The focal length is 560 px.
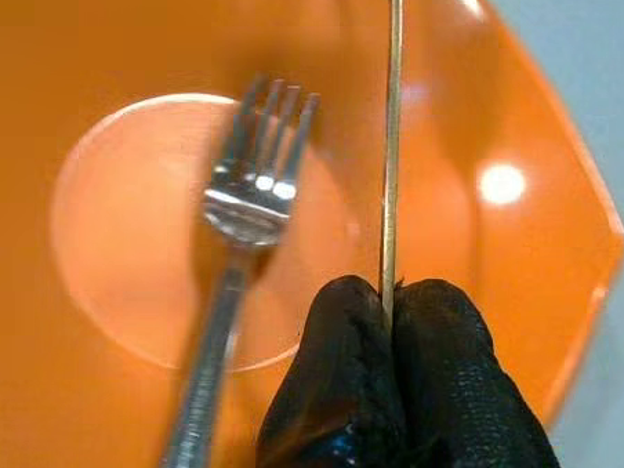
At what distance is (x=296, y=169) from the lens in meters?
0.175

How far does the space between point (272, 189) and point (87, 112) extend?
5.6cm

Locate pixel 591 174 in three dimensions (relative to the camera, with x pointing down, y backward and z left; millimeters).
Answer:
(-17, -152, -78)

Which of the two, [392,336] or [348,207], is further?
[348,207]

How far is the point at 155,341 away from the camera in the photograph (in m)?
0.147

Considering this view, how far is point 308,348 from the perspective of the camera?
76 mm

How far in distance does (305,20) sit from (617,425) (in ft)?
0.579

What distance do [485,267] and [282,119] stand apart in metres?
0.077

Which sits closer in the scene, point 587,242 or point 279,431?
point 279,431

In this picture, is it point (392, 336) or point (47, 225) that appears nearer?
point (392, 336)

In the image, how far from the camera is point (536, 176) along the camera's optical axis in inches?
6.19

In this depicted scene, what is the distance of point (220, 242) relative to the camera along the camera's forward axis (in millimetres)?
163

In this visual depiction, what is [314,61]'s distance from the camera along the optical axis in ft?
0.580

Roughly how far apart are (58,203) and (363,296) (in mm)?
103

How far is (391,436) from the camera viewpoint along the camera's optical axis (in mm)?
60

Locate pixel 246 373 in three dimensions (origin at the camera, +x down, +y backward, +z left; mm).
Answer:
(39, -155, 18)

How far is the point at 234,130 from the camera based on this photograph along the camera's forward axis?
0.572 feet

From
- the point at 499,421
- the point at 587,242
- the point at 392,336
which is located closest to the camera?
the point at 499,421

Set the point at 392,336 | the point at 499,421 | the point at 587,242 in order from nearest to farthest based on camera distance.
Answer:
the point at 499,421 → the point at 392,336 → the point at 587,242

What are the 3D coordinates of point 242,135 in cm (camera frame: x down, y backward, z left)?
(-3.0, -17.4, 2.1)

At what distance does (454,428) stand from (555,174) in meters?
0.115

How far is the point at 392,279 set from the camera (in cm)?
10.1

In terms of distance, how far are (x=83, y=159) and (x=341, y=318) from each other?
4.38 inches
